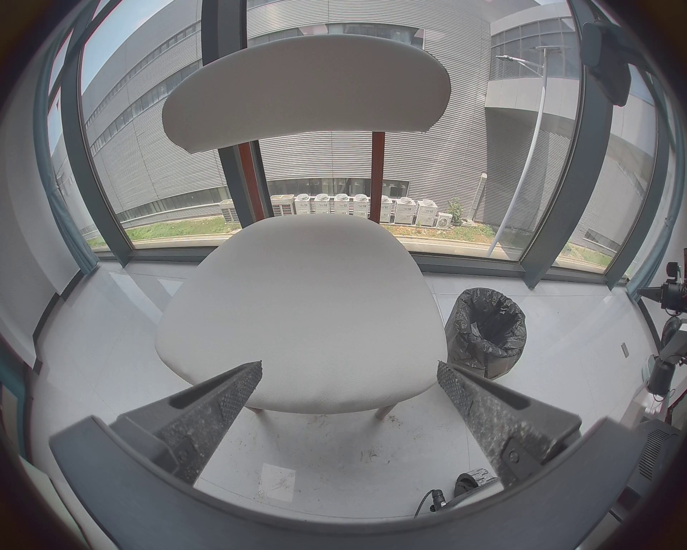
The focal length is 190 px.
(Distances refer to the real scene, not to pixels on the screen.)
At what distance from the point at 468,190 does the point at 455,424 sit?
2.874 ft

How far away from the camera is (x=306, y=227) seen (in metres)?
0.351

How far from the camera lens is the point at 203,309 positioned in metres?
0.222

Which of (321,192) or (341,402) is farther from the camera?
(321,192)

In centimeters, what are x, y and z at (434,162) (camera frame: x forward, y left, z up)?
(60.6, -35.6, 43.6)

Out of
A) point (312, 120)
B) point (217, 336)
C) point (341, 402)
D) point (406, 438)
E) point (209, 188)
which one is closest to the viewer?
point (341, 402)

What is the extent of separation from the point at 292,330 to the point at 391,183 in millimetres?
696

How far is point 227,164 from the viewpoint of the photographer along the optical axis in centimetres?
52.7

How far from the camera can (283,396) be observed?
0.168 meters

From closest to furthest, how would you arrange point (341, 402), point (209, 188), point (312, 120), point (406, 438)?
point (341, 402), point (312, 120), point (406, 438), point (209, 188)

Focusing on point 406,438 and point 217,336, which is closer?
point 217,336

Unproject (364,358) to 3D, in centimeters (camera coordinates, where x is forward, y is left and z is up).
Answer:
(18.4, -2.3, -8.7)

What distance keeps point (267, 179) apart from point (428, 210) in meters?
0.712

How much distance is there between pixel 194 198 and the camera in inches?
30.64

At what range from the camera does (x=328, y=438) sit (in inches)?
16.97

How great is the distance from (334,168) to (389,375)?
2.374ft

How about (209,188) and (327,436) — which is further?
(209,188)

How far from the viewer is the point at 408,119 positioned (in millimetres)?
227

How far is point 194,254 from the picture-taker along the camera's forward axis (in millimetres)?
944

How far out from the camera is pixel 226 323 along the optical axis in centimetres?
21.1

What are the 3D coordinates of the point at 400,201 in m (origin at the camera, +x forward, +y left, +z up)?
(0.737, -0.247, 0.314)

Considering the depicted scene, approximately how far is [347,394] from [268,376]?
0.281 feet

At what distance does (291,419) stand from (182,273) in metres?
1.024
